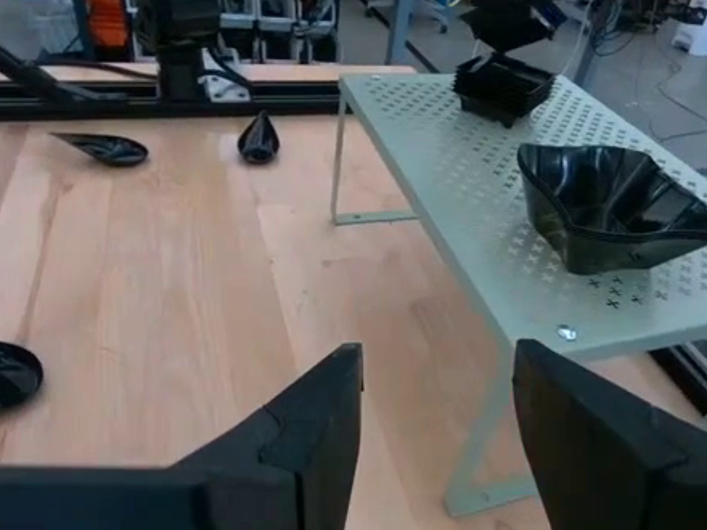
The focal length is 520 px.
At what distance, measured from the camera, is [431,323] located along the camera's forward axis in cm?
44.5

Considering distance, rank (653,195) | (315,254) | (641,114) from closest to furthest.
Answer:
1. (653,195)
2. (315,254)
3. (641,114)

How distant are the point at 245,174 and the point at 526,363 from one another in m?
0.544

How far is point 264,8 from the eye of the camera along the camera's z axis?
2.173 metres

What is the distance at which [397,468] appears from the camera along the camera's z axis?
0.340 m

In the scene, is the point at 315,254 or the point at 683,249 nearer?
the point at 683,249

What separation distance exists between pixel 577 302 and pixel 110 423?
11.82 inches

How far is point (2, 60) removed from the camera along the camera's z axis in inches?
23.77

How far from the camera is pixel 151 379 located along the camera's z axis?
1.239ft

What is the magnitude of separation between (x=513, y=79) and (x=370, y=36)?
3.297 metres

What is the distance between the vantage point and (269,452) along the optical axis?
0.061m

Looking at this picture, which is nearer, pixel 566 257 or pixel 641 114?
pixel 566 257

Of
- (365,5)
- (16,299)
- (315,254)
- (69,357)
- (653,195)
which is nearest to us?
(653,195)

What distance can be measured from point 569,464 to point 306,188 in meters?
0.532

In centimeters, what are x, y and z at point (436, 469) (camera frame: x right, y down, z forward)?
(5.6, 13.7, 34.2)

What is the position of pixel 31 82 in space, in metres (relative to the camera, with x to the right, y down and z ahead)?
(-0.372, -0.211, 0.624)

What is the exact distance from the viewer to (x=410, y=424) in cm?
36.6

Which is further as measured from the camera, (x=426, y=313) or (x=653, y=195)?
(x=426, y=313)

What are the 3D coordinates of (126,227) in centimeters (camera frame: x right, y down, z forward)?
(-21.6, -3.6, 50.8)

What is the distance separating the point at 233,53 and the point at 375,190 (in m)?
0.367

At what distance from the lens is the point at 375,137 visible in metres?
0.377

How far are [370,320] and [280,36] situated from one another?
2082 millimetres

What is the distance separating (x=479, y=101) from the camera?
1.324ft
